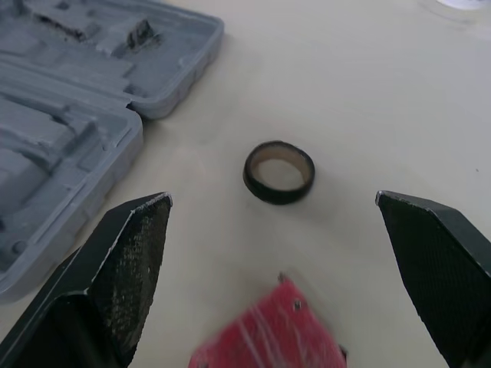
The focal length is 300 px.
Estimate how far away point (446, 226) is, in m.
0.07
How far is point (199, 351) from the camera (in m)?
0.12
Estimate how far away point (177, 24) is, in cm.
26.8
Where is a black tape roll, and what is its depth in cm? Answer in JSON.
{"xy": [275, 149], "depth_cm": 19.8}
